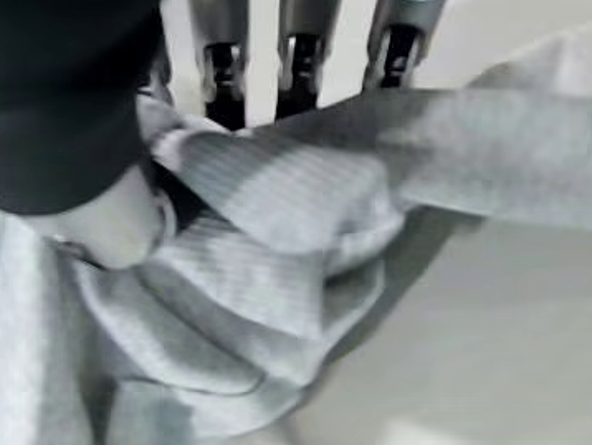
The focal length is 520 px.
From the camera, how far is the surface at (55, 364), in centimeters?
13.0 cm, roughly.

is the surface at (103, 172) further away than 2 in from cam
Yes.

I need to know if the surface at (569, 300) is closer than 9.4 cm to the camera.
No.

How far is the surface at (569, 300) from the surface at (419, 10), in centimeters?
About 13.6 cm apart.

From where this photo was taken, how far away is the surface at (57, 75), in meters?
It's 0.059 m away.

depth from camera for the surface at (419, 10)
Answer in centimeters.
Roughly 12.1 cm.

